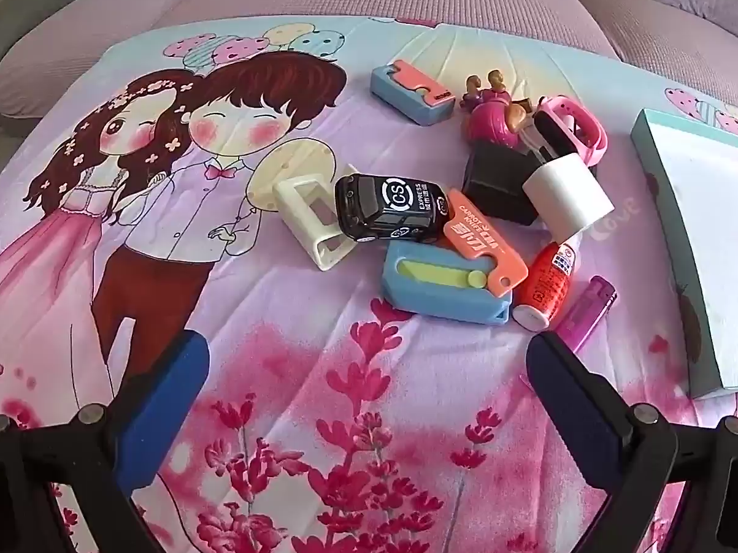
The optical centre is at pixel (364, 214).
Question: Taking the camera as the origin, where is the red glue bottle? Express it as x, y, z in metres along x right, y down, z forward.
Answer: [0.090, 0.037, 0.179]

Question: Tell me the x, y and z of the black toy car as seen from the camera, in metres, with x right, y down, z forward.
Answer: [0.005, -0.009, 0.180]

